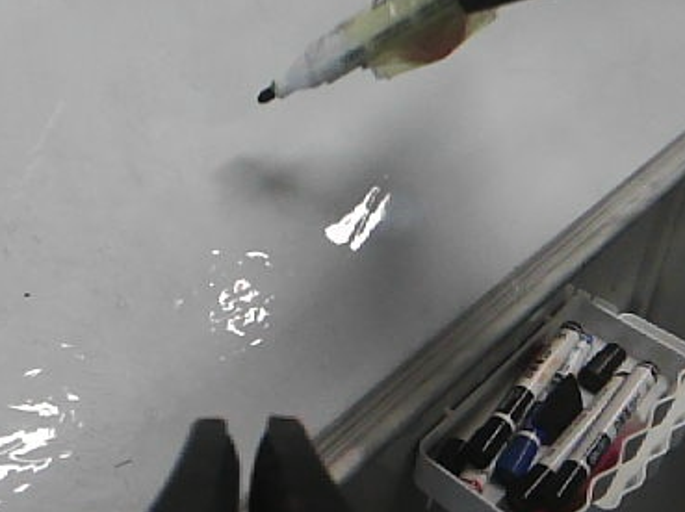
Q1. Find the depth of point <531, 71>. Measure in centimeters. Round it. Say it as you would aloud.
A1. forty-seven centimetres

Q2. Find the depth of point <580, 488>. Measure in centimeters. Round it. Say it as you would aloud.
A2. fifty-two centimetres

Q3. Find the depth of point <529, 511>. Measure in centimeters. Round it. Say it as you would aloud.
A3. fifty-two centimetres

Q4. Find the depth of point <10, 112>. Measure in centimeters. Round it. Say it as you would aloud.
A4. twenty-nine centimetres

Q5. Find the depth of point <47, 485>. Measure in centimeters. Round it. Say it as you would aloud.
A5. twenty-seven centimetres

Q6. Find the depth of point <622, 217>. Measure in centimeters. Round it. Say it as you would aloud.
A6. forty-eight centimetres

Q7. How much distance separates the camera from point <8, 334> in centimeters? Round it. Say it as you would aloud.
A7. twenty-seven centimetres

